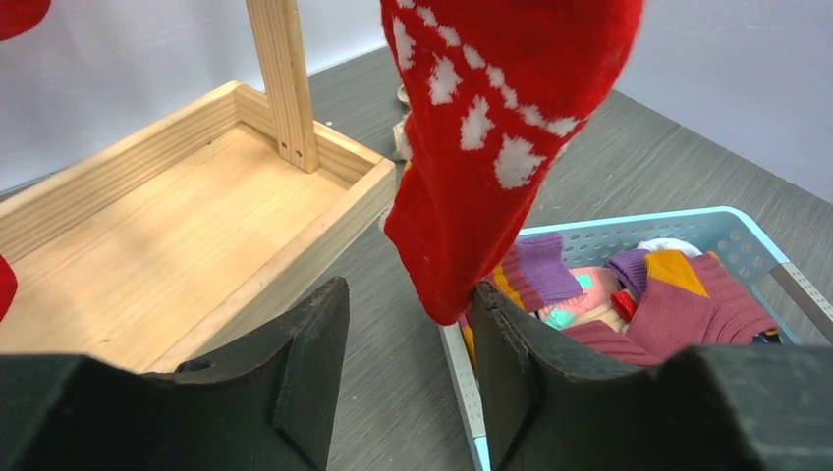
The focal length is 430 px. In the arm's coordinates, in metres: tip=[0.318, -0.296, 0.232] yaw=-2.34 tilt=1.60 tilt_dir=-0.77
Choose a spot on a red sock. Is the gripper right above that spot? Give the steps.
Red sock: at (510, 64)
Spot straight below the gripper: (409, 288)
Error right in the image ~ 0.014 m
Error up in the image ~ -0.012 m, after correcting for the viewing angle (in raw pixels, the point is above the landing spot)
Image right, in the arm's axes = (cos(yaw), sin(yaw)) = (cos(-2.34), sin(-2.34)) = (-0.696, -0.718)
Image up, in the arm's axes = (-sin(yaw), cos(yaw)) = (0.718, -0.696)
Move = error right * image right + error up * image up = 0.014 * (-0.696, -0.718) + (-0.012) * (0.718, -0.696) = (-0.018, -0.002) m
New position = tip + move = (0.318, -0.296) + (-0.018, -0.002) = (0.300, -0.298) m
Length of the move = sqrt((-0.018)**2 + (-0.002)**2) = 0.018 m
Lined up (within 0.02 m)? 0.018 < 0.02, so yes
